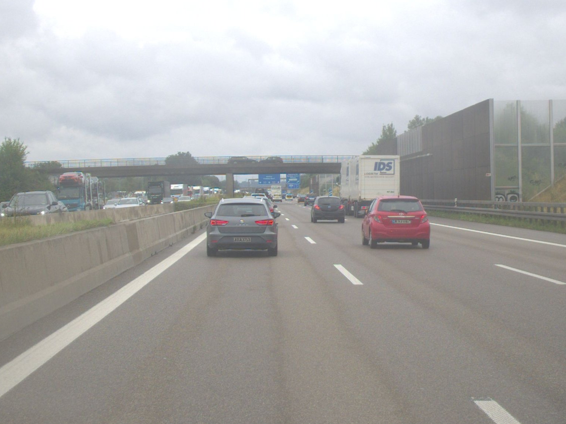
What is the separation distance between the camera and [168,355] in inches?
470

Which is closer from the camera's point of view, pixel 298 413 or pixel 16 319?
pixel 298 413

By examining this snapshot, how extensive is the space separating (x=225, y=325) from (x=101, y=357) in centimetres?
277

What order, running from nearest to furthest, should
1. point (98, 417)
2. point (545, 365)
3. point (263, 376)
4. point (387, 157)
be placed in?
1. point (98, 417)
2. point (263, 376)
3. point (545, 365)
4. point (387, 157)

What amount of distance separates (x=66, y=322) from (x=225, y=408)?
246 inches

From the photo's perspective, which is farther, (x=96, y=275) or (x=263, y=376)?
(x=96, y=275)

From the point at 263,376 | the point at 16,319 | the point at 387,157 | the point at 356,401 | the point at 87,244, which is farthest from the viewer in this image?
the point at 387,157

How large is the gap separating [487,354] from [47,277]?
6015mm

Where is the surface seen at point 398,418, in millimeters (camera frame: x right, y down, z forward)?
(796, 1413, 8766)

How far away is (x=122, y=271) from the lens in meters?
22.6

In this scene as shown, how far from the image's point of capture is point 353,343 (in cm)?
1301

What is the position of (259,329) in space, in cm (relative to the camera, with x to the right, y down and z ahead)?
(-26, 131, 1430)

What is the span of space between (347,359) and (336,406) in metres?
2.70

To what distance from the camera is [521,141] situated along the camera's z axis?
78.3 meters

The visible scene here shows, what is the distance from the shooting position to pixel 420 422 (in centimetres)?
852

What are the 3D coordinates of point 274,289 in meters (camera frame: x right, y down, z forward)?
(-0.13, 1.23, 20.20)

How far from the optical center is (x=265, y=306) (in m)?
17.3

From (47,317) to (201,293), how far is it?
14.8 ft

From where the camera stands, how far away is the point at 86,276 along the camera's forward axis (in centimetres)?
1859

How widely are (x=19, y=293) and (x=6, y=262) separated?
1.93ft

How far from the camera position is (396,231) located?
1337 inches

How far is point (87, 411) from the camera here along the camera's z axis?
29.3ft

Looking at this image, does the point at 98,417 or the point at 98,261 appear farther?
the point at 98,261
